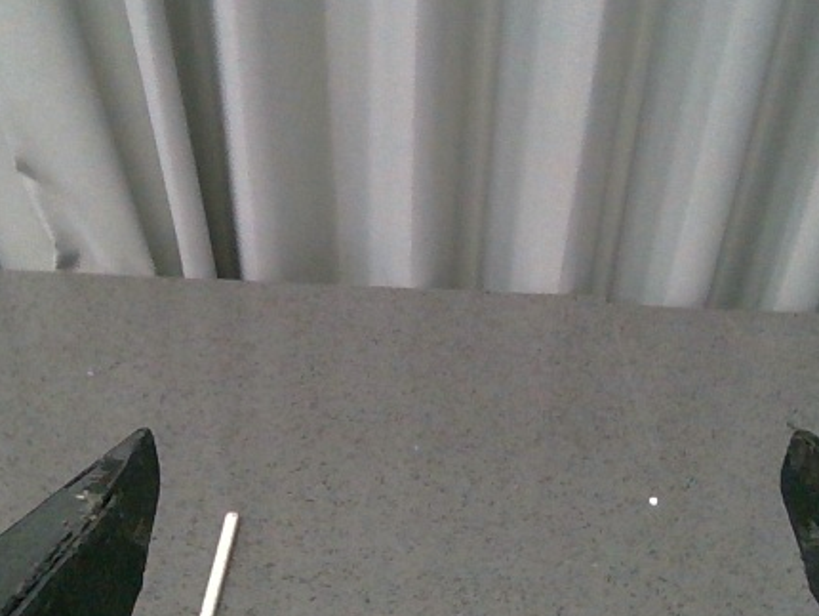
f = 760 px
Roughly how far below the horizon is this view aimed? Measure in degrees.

33

